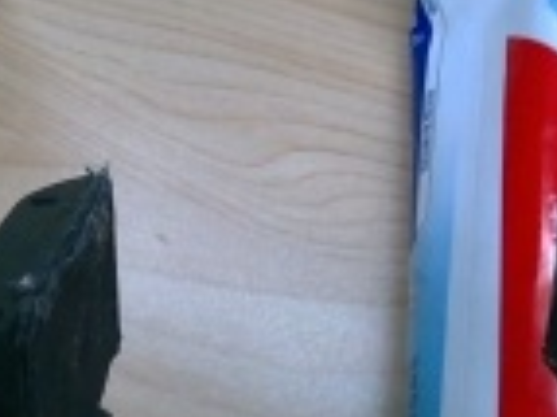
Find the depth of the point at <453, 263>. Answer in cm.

about 16.3 cm

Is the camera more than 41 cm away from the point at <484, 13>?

no

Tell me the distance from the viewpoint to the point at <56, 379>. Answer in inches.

about 3.1 in

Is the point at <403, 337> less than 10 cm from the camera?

no

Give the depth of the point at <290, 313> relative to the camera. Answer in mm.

about 183 mm

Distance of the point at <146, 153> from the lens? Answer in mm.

about 200 mm

